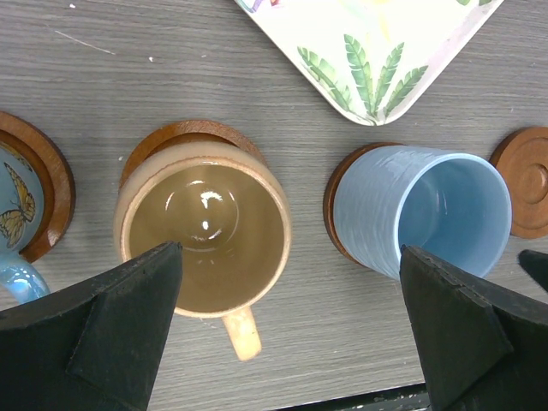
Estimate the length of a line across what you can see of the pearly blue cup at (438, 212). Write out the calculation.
Real size ≈ 12.3 cm
Edge pixels: (333, 212), (510, 212)
Size in the image = 510 - 333 = 177 px
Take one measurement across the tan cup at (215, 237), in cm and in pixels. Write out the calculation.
Real size ≈ 9.1 cm
Edge pixels: (116, 208), (287, 258)
Size in the image = sqrt((287 - 116)^2 + (258 - 208)^2) = 178 px
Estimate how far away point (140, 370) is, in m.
0.110
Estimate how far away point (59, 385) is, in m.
0.073
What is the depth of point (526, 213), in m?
0.362
